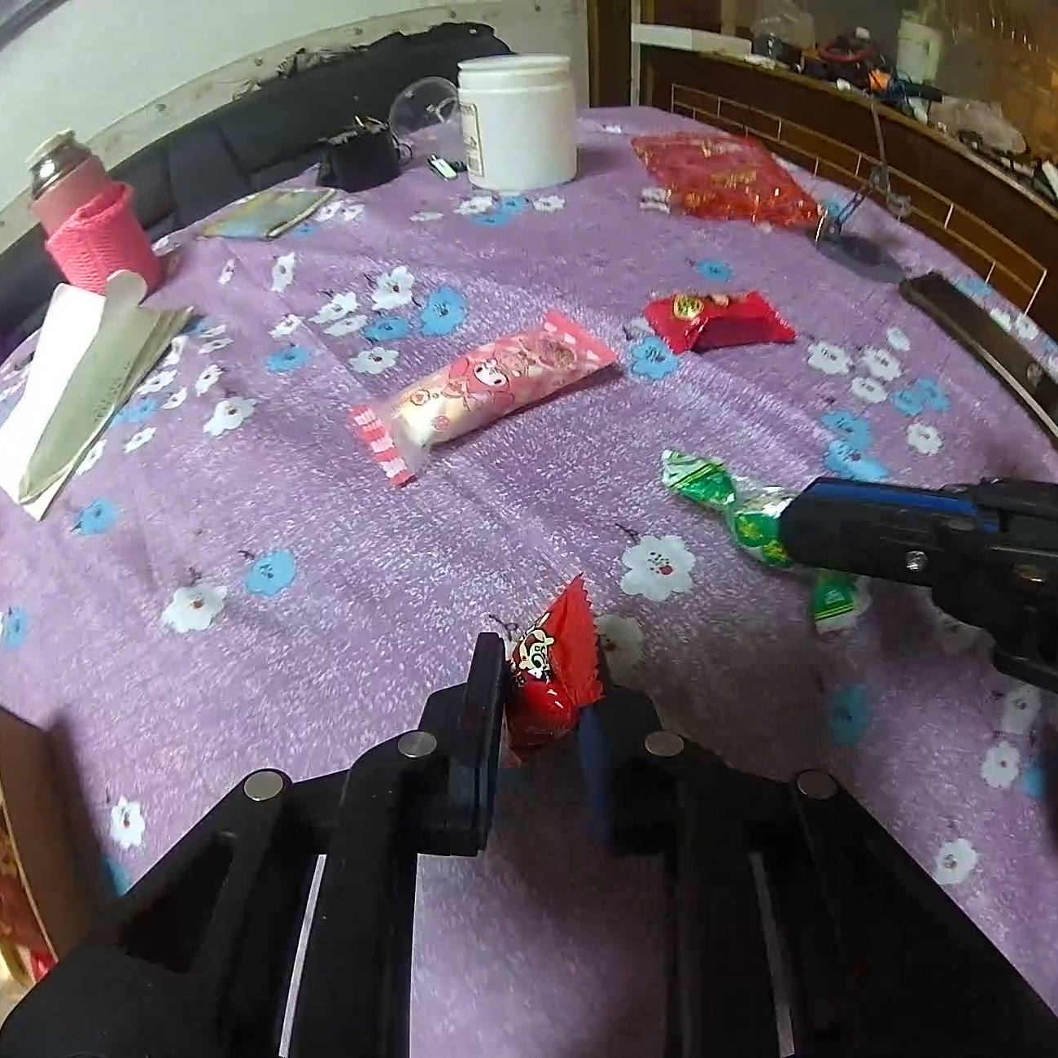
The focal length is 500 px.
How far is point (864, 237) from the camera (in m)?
0.281
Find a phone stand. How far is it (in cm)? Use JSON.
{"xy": [855, 239], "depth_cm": 27.6}
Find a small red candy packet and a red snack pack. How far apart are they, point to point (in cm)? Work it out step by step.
Small red candy packet: at (555, 679), depth: about 10.1 cm
Red snack pack: at (715, 319), depth: about 19.2 cm
Gap in the image plane: about 14.3 cm
Depth gap = 19.2 - 10.1 = 9.1 cm
Straight-line distance = sqrt(gap in the image plane^2 + depth gap^2) = sqrt(14.3^2 + 9.1^2) = 16.9 cm
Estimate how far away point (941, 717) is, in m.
0.116
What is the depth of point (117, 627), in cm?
14.4
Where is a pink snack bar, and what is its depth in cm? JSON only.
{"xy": [487, 387], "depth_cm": 17.2}
